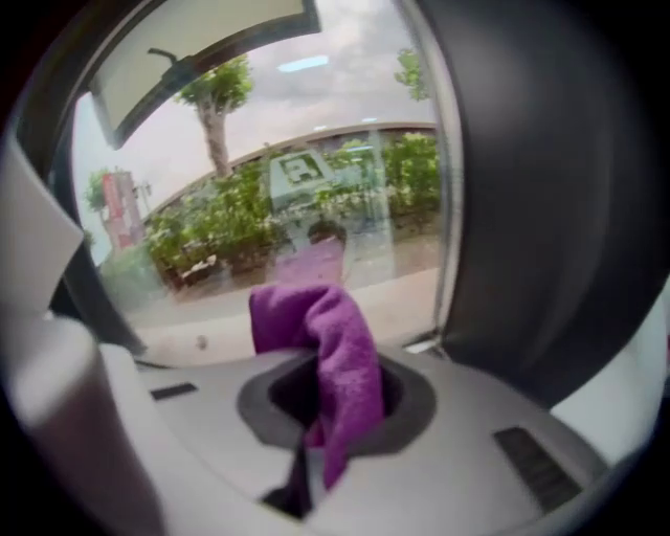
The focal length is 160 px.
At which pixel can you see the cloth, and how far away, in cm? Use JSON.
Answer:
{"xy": [337, 351], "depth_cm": 7.2}

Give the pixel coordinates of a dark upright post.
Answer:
[522,209]

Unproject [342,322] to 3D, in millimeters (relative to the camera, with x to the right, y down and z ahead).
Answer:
(3, 32, 81)

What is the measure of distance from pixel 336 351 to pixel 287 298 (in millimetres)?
45

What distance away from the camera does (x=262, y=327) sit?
0.099 metres

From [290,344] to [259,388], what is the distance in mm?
46

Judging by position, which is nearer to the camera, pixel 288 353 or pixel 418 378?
pixel 418 378

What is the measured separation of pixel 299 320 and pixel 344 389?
0.157 ft

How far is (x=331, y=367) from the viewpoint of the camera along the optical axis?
6.8cm

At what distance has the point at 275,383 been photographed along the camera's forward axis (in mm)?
55

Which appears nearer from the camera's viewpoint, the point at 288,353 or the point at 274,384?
the point at 274,384

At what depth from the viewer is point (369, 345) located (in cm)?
7.3

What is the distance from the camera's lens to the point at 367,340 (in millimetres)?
75

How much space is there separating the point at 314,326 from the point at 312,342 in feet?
0.040

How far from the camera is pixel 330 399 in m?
0.066

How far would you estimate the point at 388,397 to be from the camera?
6.4cm

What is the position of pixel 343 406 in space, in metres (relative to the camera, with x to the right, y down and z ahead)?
(0.003, 0.069, 0.060)

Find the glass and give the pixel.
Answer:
(294, 198)

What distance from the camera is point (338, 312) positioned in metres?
0.088
